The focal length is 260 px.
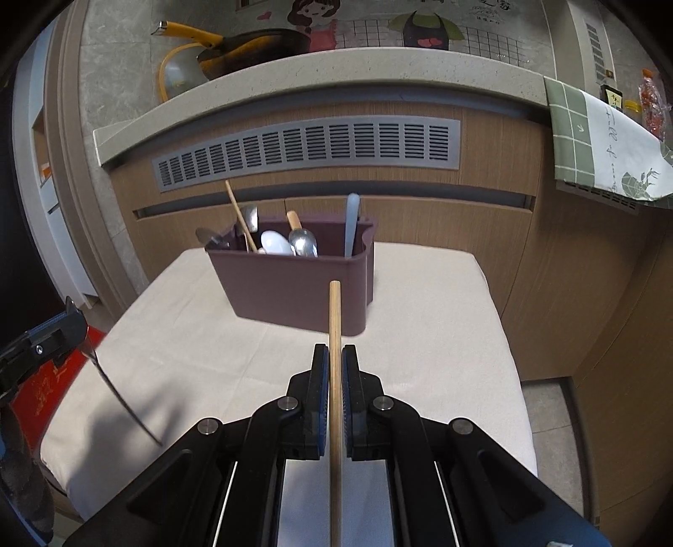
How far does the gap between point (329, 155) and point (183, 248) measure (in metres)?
0.408

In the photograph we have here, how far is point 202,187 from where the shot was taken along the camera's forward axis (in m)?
0.436

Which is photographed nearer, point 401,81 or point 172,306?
point 401,81

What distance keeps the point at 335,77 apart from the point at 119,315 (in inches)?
31.31

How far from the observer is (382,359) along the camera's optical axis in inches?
10.11

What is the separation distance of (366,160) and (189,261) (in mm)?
392

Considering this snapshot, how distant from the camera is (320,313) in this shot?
0.275 metres

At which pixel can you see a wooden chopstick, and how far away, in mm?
(335, 319), 130 mm

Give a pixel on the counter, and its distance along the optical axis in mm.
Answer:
[421,357], 252 mm

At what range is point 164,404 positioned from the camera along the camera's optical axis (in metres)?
0.219

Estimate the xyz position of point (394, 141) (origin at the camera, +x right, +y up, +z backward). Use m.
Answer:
(0.089, 0.213, -0.335)

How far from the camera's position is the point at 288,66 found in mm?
268

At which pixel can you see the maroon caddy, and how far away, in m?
(294, 286), 0.261 m

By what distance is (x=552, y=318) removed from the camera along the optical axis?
44.6cm

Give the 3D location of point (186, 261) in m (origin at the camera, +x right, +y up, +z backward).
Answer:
(-0.307, 0.049, -0.475)

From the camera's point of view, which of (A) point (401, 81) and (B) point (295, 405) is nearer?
(B) point (295, 405)

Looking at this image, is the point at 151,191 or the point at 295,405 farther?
the point at 151,191

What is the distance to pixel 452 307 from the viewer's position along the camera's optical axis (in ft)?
1.002

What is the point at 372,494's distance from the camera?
14.9 centimetres

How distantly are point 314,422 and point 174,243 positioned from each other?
2.021 feet
